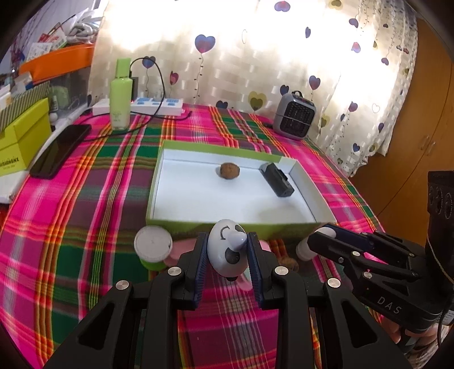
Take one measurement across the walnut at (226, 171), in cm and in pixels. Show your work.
Actual span ~ 2.9 cm
Edge pixels: (219, 171), (239, 171)
Span in the image = 239 - 219 = 20 px
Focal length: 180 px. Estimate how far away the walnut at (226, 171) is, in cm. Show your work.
Depth = focal length * actual span / span in the image = 180 * 2.9 / 20 = 26.1 cm
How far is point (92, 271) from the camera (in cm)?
12.0
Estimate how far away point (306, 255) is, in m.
0.188
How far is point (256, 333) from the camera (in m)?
0.122
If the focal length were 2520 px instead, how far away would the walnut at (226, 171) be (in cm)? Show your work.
Depth = focal length * actual span / span in the image = 2520 * 2.9 / 20 = 365.4 cm
